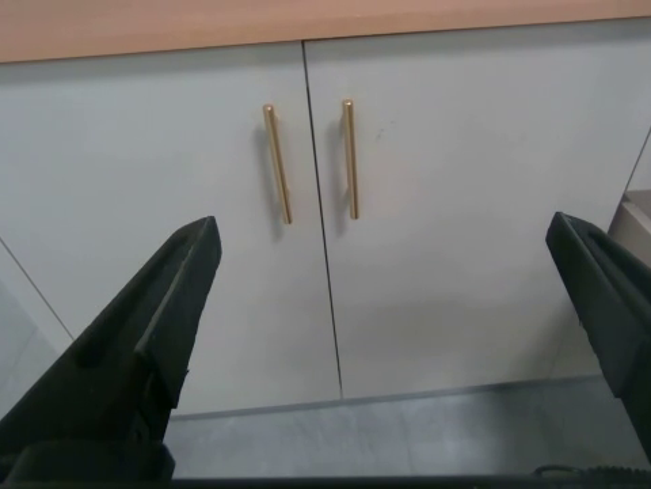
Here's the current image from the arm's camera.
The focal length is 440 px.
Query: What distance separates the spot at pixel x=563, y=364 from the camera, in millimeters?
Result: 808
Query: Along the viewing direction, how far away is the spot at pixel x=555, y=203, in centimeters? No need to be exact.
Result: 57
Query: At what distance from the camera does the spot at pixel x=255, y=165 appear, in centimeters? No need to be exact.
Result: 51
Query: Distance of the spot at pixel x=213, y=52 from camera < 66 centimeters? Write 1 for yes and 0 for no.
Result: 1
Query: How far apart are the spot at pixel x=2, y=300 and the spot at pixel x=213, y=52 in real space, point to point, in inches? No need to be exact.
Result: 18
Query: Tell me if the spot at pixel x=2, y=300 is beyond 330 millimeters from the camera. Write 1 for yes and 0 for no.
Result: 1
